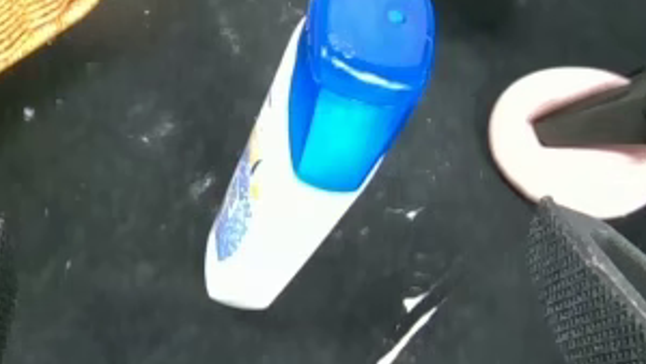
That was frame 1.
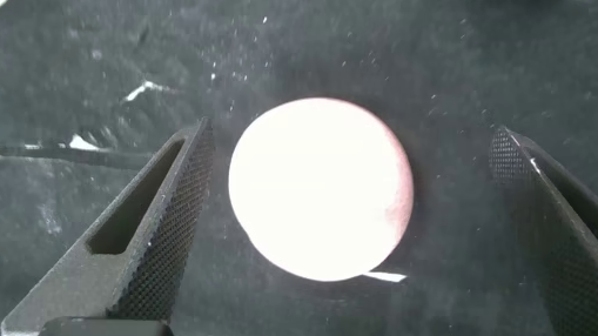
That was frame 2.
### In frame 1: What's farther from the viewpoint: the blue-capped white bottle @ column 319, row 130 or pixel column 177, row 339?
pixel column 177, row 339

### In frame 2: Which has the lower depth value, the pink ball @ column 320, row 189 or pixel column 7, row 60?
the pink ball @ column 320, row 189

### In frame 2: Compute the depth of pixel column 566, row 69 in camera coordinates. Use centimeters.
13.6 cm

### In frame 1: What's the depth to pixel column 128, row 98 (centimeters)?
33.8 cm

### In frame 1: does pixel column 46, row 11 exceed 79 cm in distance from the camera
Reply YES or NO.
NO

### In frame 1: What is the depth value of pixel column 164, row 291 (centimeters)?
29.9 cm

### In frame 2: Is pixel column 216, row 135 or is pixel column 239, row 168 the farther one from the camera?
pixel column 216, row 135

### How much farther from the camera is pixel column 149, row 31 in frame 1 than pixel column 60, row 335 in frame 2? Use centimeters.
29.5 cm

